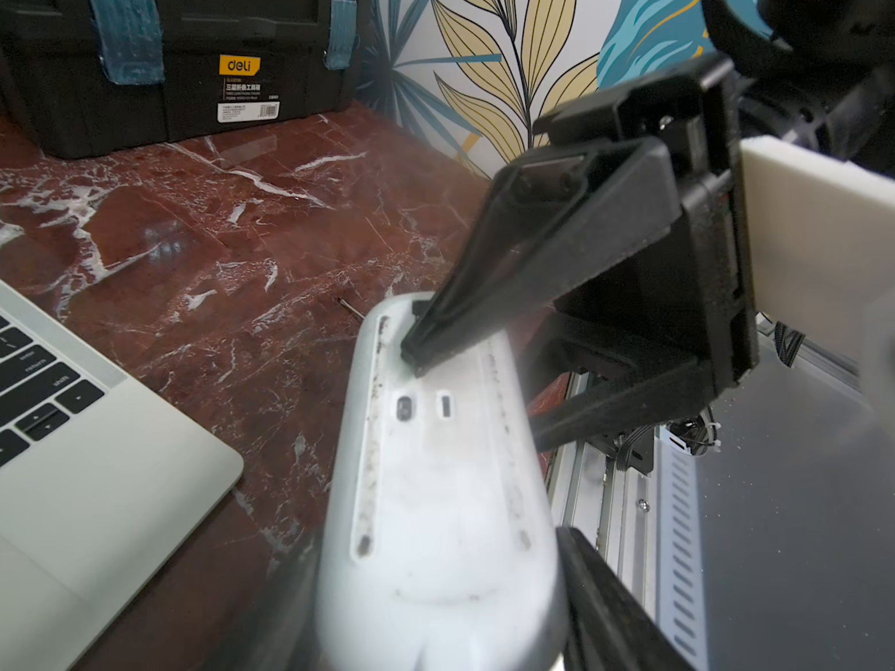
Exercise: find the lateral displacement from the fingertips to the laptop. Report lengths in mm. Reply in plain English. -> It comes to 199 millimetres left.
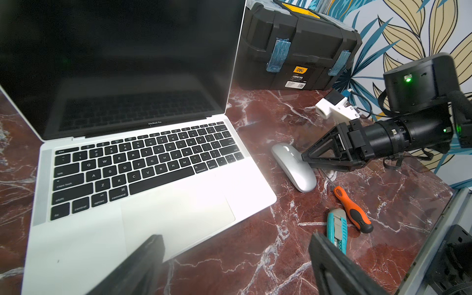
Exercise: find the lateral displacement from the fingertips to the teal utility knife. Report lengths in mm. Reply in plain English. -> It comes to 171 millimetres right.
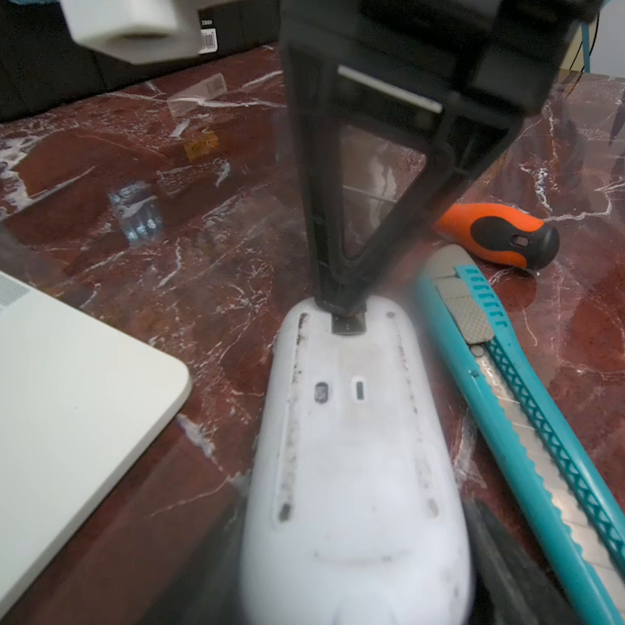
Exercise: find the lateral displacement from the fingertips to the laptop. Report lengths in mm. Reply in plain English. -> It comes to 118 millimetres left.
